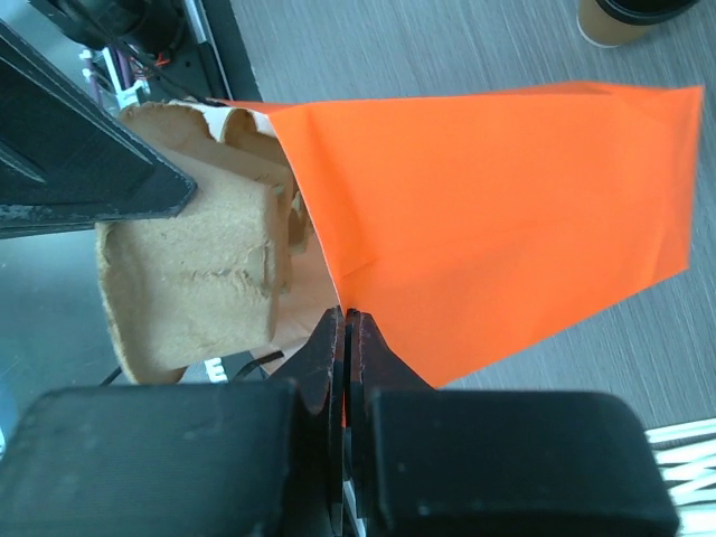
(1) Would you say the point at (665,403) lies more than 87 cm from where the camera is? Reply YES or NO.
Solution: NO
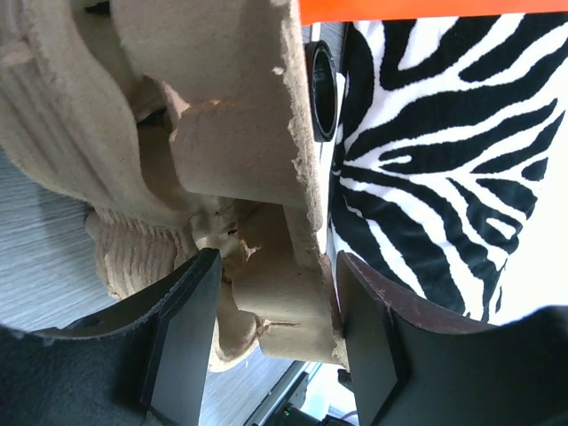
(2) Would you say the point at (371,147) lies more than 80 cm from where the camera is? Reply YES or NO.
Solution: NO
